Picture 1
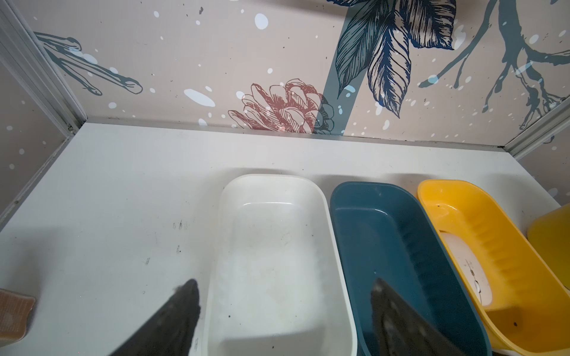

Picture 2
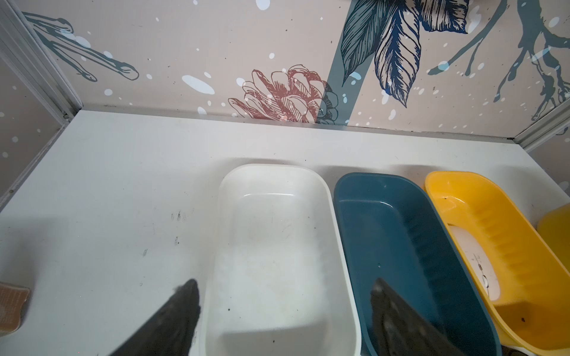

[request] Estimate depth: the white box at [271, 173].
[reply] About 0.325m.
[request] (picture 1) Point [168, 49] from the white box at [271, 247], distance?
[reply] About 0.388m.
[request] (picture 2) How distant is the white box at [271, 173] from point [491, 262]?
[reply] About 0.410m.
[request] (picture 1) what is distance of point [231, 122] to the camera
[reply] About 0.502m.
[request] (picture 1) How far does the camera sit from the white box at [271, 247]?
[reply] About 0.322m.
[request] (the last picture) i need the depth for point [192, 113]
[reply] About 0.474m.
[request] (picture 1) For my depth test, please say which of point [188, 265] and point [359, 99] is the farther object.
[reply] Point [359, 99].
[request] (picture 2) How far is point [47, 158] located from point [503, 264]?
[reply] About 0.798m.
